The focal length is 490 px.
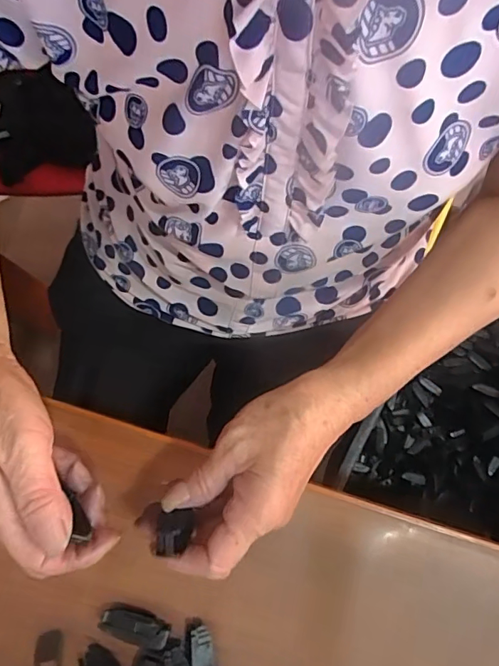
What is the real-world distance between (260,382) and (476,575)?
1.030ft

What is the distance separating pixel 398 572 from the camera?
0.350 meters

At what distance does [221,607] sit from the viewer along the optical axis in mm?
348

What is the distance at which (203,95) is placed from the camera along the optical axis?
0.257m

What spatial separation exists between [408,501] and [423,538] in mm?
565

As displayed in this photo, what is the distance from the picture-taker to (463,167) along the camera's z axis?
11.80 inches

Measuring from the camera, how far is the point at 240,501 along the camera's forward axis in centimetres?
26.0

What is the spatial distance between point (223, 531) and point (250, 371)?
1.101 ft

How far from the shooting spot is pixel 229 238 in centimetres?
35.6

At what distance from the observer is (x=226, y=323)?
0.453m

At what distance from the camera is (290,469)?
0.266 meters

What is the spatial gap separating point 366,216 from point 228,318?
0.164 m

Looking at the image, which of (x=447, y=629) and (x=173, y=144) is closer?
(x=173, y=144)

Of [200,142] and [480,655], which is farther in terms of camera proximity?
[480,655]

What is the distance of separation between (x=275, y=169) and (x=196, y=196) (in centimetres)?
5.7

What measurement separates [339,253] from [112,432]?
217 millimetres

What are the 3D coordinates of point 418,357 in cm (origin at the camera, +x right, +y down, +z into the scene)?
(10.4, 1.5, 29.6)

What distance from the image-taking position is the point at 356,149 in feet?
0.871

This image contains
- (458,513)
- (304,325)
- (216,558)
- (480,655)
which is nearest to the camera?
(216,558)

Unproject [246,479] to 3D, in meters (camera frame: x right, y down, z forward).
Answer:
(-0.001, 0.081, 0.267)

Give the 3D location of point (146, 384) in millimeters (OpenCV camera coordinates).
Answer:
(-111, 56, 533)

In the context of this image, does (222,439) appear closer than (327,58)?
No

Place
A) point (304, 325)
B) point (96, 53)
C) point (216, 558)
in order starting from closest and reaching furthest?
1. point (216, 558)
2. point (96, 53)
3. point (304, 325)
